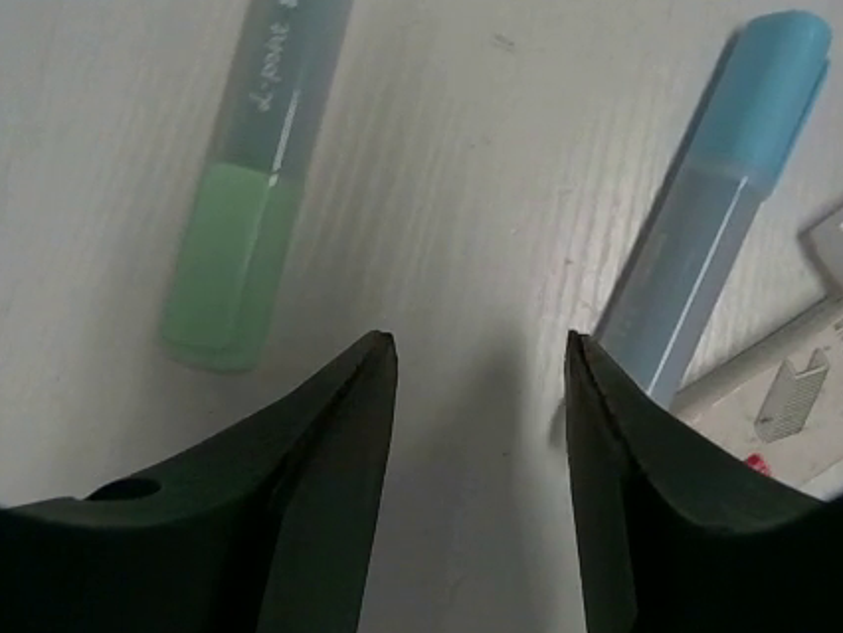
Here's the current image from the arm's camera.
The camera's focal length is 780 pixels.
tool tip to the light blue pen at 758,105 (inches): 3.5
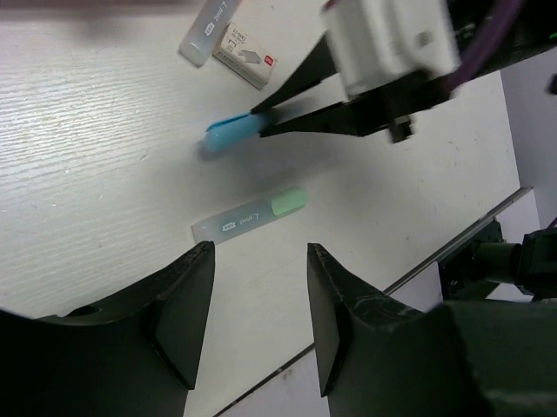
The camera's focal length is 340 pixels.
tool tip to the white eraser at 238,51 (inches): 8.5
